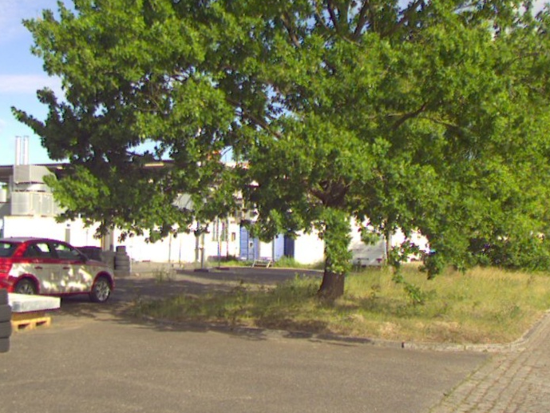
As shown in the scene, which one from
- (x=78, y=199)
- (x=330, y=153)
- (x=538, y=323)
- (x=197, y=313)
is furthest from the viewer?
(x=538, y=323)

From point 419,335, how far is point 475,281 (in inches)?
427

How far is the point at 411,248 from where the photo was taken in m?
11.4

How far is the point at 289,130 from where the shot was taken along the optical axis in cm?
1203

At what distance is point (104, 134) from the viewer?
14.0 meters

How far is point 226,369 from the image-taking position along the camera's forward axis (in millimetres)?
9025

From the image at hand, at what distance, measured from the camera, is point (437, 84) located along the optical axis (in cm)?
1173

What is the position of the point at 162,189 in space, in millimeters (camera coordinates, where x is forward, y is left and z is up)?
(14008, 2018, 285)

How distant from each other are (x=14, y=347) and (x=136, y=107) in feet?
15.8

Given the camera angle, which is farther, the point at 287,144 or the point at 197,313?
the point at 197,313

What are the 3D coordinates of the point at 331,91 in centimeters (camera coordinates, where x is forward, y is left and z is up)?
(1224, -83, 166)

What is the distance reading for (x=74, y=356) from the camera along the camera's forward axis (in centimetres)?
948

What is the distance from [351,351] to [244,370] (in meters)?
2.50

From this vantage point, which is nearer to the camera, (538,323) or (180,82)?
(180,82)

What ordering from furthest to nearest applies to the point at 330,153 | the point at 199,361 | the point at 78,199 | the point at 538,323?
the point at 538,323 > the point at 78,199 > the point at 330,153 > the point at 199,361

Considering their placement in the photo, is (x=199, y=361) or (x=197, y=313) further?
(x=197, y=313)

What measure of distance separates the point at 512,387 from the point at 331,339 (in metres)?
3.91

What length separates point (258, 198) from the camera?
40.8ft

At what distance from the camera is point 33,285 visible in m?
16.0

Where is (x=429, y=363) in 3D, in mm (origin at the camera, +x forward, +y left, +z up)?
(10435, -1950, -1952)

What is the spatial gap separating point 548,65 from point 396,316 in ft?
15.0

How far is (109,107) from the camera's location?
46.6ft

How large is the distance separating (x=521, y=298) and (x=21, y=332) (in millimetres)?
12554
